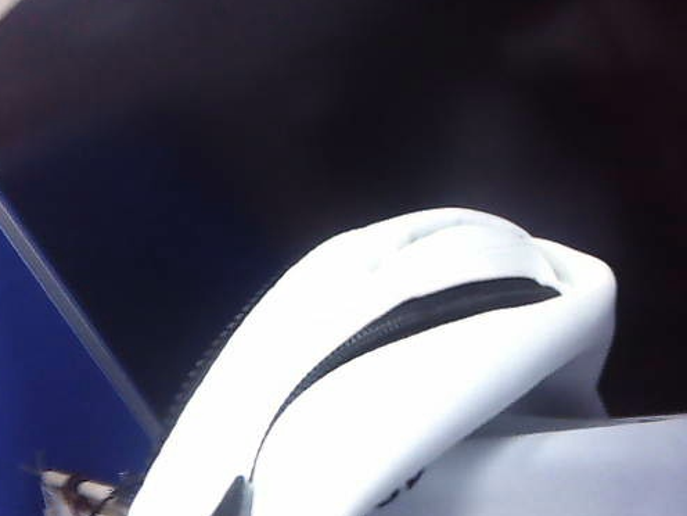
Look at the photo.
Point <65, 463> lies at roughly 65.5 centimetres from the camera.
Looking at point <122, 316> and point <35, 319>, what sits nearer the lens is point <122, 316>.
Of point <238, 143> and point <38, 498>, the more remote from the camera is point <38, 498>.
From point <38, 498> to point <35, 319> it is 17.7 centimetres.
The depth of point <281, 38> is 30.5 centimetres.
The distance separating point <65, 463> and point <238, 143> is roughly 47.2 centimetres.
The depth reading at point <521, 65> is 26.9 centimetres.
